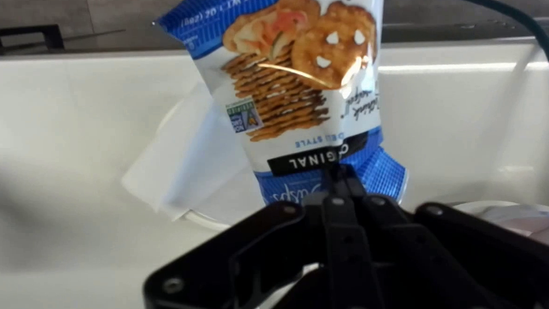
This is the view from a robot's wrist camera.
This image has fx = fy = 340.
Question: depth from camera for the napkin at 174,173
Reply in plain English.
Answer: In this image, the depth of the napkin at 174,173 is roughly 0.298 m.

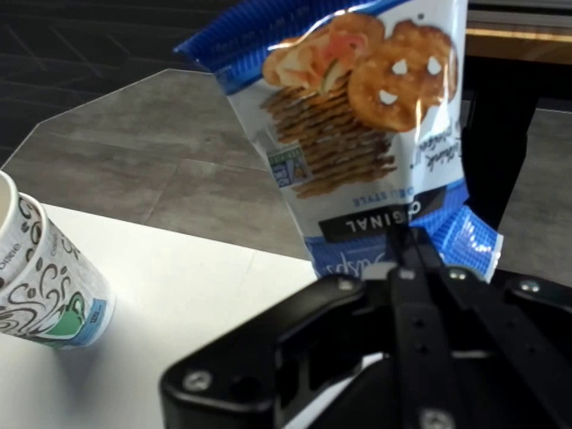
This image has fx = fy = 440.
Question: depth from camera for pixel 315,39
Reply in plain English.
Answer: In this image, the depth of pixel 315,39 is roughly 0.135 m.

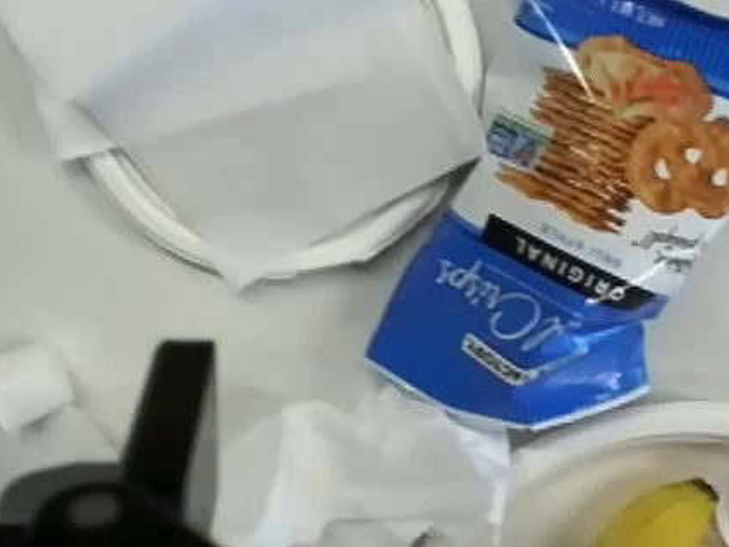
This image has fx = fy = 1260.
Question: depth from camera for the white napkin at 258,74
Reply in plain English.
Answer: In this image, the depth of the white napkin at 258,74 is roughly 0.456 m.

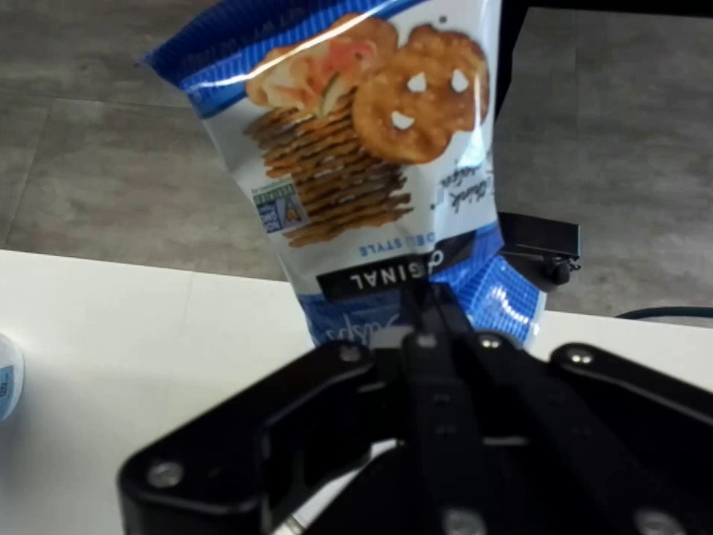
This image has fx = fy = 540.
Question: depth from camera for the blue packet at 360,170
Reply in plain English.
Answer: In this image, the depth of the blue packet at 360,170 is roughly 0.148 m.

